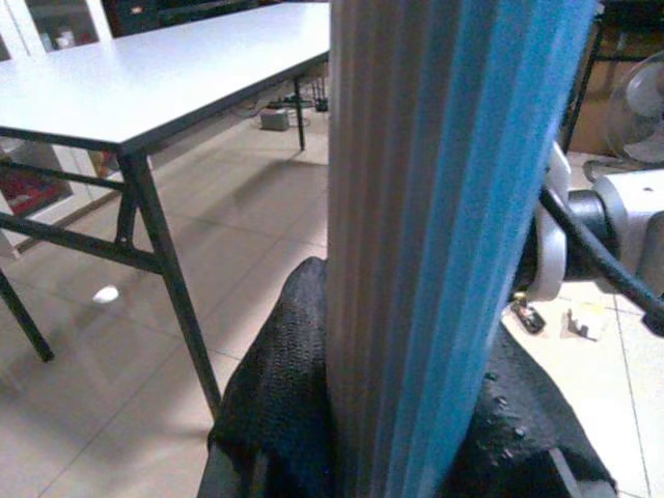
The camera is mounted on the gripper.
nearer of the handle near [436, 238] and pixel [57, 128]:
The handle near [436, 238]
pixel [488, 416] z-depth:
2.3 inches
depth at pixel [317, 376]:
2.4 inches
